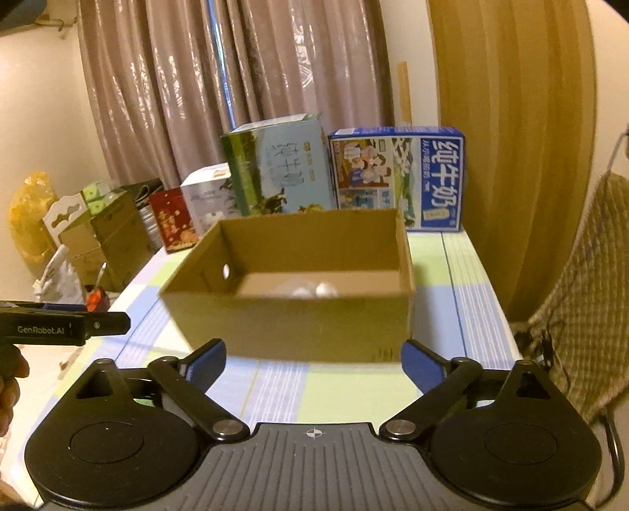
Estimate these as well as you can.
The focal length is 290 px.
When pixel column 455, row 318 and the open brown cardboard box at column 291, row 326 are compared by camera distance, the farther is pixel column 455, row 318.
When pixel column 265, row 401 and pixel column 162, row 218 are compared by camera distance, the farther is pixel column 162, row 218.
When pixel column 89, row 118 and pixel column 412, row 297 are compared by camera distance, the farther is pixel column 89, row 118.
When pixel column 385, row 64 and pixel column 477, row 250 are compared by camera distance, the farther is pixel column 385, row 64.
